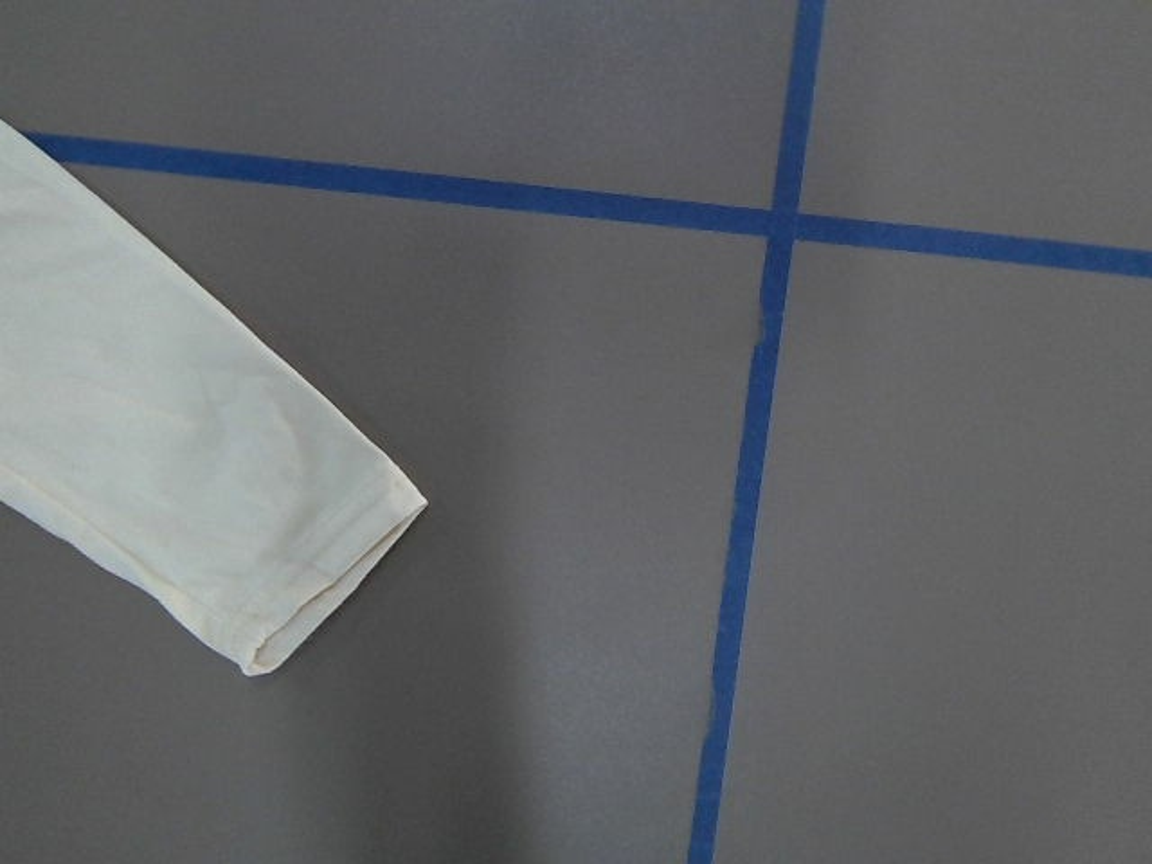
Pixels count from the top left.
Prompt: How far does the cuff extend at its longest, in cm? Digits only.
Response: 9.9

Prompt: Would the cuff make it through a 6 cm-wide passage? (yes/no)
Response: Yes.

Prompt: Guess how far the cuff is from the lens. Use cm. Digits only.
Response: 32.3

